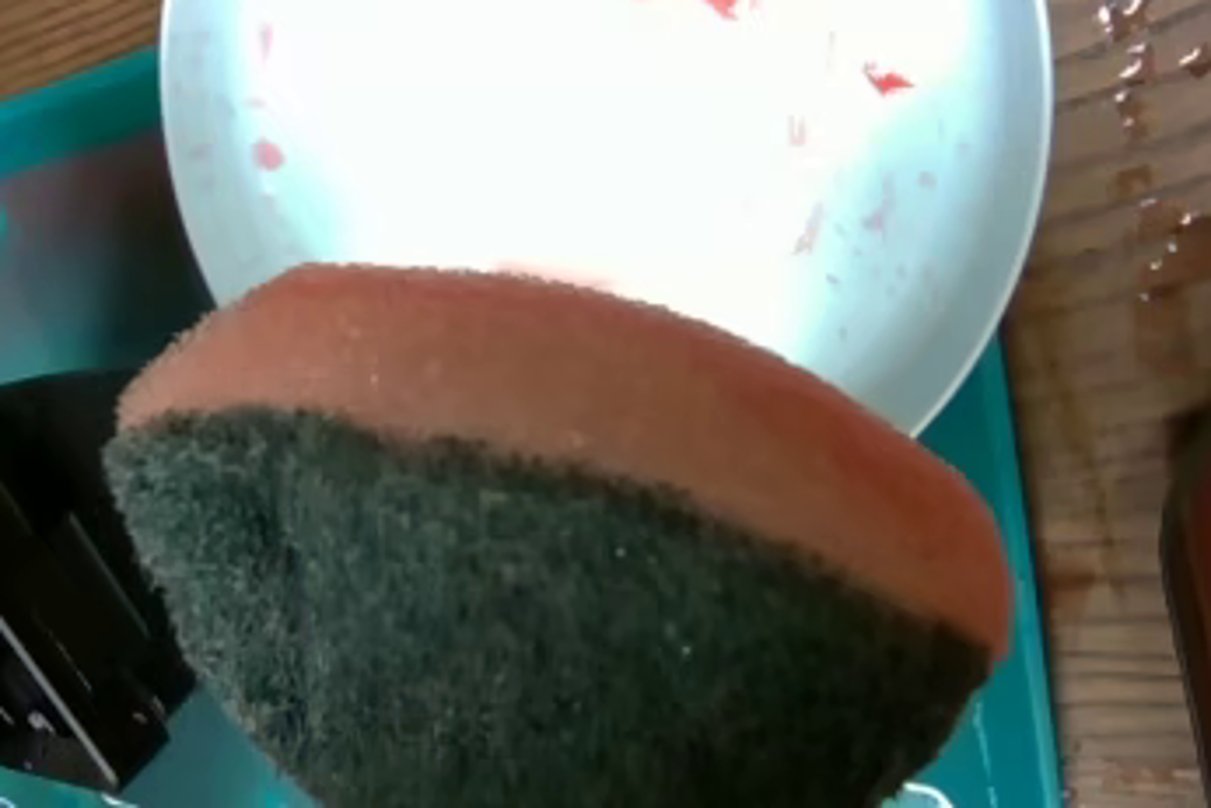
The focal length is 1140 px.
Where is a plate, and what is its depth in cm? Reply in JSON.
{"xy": [656, 85], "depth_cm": 24.0}
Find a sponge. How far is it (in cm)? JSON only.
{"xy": [586, 592], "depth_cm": 6.7}
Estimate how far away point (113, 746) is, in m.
0.200
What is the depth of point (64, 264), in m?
0.324
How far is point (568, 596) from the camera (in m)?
0.067
